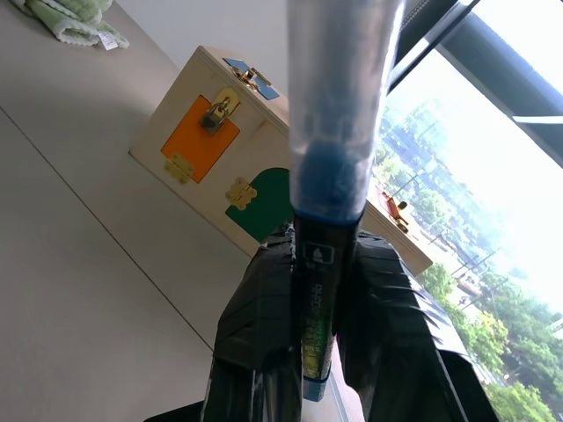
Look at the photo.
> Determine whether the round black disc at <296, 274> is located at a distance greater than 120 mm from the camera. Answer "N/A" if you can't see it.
N/A
